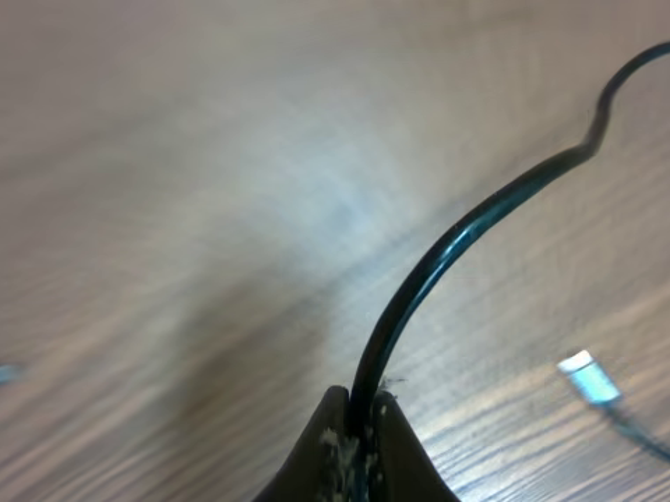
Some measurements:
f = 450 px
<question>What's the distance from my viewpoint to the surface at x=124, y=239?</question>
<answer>About 8.8 inches.</answer>
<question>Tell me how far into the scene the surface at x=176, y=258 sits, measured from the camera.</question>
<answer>8.8 inches, roughly.</answer>
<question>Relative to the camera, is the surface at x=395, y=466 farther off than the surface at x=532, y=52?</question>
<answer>no</answer>
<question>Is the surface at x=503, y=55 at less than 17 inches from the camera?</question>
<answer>yes</answer>
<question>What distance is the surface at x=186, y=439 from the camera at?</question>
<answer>It's about 8.6 inches away.</answer>
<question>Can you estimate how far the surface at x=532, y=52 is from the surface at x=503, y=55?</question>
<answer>Somewhere around 0.7 inches.</answer>
